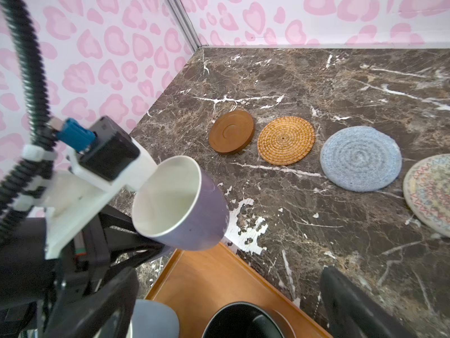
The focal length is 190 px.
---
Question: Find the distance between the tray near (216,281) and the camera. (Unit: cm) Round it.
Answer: The tray near (216,281) has a depth from the camera of 30 cm.

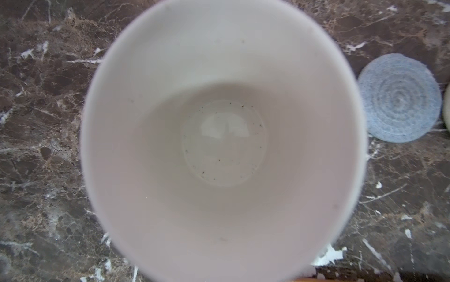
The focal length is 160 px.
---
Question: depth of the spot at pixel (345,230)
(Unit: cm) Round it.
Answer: From where the picture was taken, the spot at pixel (345,230) is about 21 cm away.

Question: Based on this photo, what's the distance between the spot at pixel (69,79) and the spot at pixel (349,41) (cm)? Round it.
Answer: The actual distance between the spot at pixel (69,79) and the spot at pixel (349,41) is close to 39 cm.

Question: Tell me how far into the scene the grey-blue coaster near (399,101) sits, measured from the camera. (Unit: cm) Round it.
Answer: In camera coordinates, the grey-blue coaster near (399,101) has a depth of 20 cm.

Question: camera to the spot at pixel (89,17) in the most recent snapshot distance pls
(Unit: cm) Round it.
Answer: The distance between the lens and the spot at pixel (89,17) in the most recent snapshot is 23 cm.

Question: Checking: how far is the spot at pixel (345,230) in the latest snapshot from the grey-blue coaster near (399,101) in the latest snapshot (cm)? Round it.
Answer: Going straight from the spot at pixel (345,230) in the latest snapshot to the grey-blue coaster near (399,101) in the latest snapshot covers 17 cm.

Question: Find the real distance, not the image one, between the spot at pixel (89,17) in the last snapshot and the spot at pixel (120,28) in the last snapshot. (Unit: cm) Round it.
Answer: distance from the spot at pixel (89,17) in the last snapshot to the spot at pixel (120,28) in the last snapshot is roughly 5 cm

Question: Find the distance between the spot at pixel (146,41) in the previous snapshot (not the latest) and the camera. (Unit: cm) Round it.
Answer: Seen from the camera, the spot at pixel (146,41) in the previous snapshot (not the latest) lies at a depth of 64 cm.

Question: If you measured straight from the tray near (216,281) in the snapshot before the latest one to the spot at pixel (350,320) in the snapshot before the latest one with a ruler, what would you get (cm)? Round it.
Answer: distance from the tray near (216,281) in the snapshot before the latest one to the spot at pixel (350,320) in the snapshot before the latest one is roughly 26 cm

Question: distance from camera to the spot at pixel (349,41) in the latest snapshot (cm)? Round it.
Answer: Looking through the camera, the spot at pixel (349,41) in the latest snapshot is about 21 cm away.

